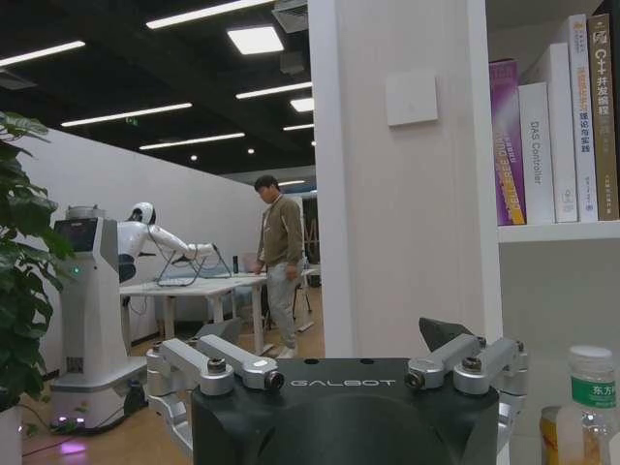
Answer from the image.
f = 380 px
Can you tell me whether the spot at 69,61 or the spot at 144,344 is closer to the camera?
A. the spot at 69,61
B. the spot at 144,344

B

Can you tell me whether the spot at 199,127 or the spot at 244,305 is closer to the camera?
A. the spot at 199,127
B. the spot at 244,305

B

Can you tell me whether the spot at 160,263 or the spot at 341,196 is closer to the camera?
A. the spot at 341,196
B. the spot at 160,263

A

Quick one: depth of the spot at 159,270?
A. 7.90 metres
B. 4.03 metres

B

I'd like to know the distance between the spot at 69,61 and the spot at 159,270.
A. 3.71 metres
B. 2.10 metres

A

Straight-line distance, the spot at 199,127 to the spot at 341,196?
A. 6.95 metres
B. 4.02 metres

A

